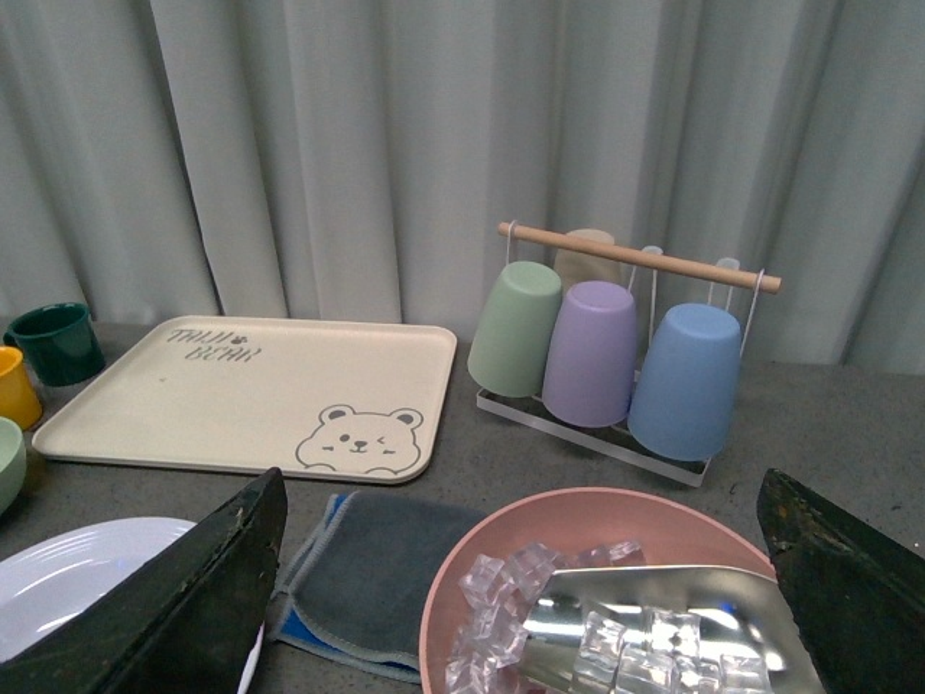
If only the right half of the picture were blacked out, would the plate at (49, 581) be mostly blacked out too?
No.

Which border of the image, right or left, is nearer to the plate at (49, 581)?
Left.

